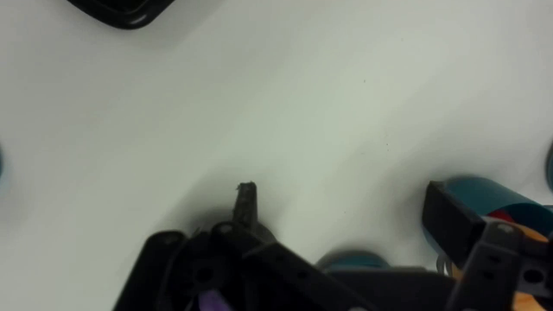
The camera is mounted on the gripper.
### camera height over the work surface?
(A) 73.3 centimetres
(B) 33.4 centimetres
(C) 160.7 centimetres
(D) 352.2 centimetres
B

